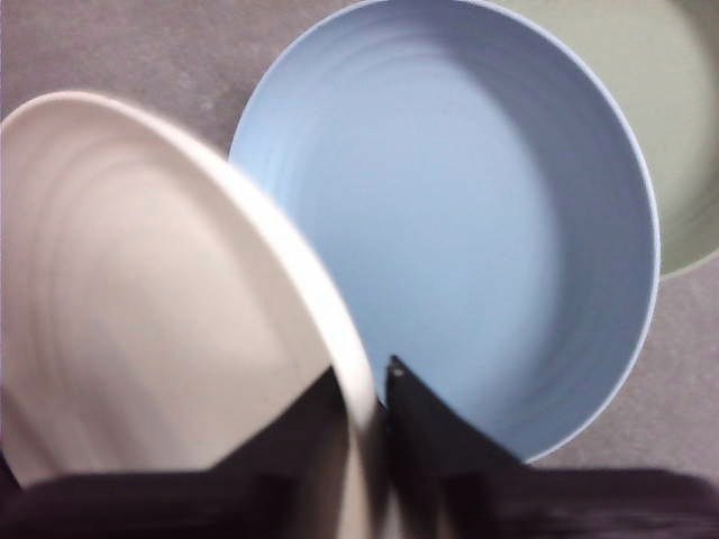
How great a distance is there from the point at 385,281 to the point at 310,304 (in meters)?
0.105

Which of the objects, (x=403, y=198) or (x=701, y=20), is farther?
(x=701, y=20)

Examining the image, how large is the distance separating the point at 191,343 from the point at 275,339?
1.40 inches

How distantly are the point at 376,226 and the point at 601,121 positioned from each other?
11.0 centimetres

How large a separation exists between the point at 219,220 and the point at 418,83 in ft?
0.359

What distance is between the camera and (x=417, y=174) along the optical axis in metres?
0.232

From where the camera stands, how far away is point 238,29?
1.363 ft

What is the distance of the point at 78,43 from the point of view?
0.380 m

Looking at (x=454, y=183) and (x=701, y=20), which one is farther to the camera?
(x=701, y=20)

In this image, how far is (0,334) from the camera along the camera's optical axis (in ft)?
0.713

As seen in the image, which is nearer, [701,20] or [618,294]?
[618,294]

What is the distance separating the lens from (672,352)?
0.358m

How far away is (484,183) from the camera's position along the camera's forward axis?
0.215 meters

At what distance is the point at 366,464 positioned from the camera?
11.2 centimetres

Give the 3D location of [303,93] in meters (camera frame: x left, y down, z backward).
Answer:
(0.030, -0.083, -0.241)

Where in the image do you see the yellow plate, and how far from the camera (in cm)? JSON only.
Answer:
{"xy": [157, 304], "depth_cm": 18.2}

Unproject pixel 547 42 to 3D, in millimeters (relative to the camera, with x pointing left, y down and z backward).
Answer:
(-59, -75, -168)

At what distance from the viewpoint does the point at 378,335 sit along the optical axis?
0.256m
